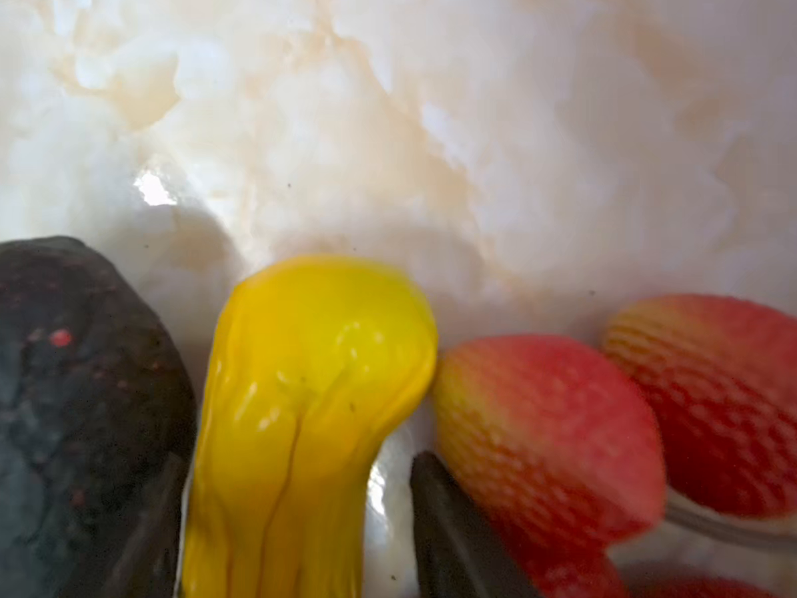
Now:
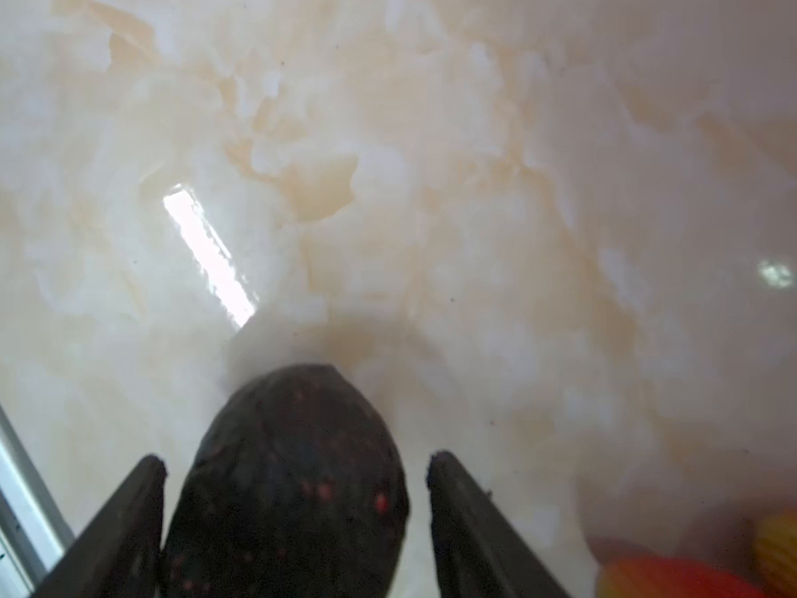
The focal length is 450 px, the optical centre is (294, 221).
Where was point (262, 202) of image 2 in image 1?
[94, 117]
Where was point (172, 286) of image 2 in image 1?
[24, 217]
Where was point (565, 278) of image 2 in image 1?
[392, 144]
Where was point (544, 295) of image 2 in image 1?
[375, 165]
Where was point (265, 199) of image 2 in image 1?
[96, 114]
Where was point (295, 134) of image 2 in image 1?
[114, 42]
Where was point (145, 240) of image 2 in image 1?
out of view
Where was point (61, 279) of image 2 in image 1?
out of view
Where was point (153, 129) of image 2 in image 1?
out of view
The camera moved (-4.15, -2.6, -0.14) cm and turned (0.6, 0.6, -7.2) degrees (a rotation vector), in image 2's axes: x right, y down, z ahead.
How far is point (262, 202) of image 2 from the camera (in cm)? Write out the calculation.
Same point in image 1: (94, 117)
Lens distortion: small
Corrected for the turn = (94, 117) rotated by (-0.6, -0.6, 7.2) degrees = (103, 97)
Shift in x = 103 − 262 = -159 px
Pixels from centre = 103 − 294 = -191 px
Depth = (focal length × move right − pixels from centre × move ahead) ÷ shift = (450 × (-4.15) − (-191) × (-0.14)) ÷ (-159) = (-1867.5 − 26.74) ÷ (-159) = -1894.24 ÷ (-159) = 11.9 cm
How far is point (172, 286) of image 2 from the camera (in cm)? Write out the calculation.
Same point in image 1: (24, 217)
Lens distortion: small
Corrected for the turn = (24, 217) rotated by (-0.6, -0.6, 7.2) degrees = (20, 187)
Shift in x = 20 − 172 = -152 px
Pixels from centre = 20 − 294 = -274 px
Depth = (focal length × move right − pixels from centre × move ahead) ÷ shift = (450 × (-4.15) − (-274) × (-0.14)) ÷ (-152) = (-1867.5 − 38.36) ÷ (-152) = -1905.86 ÷ (-152) = 12.5 cm
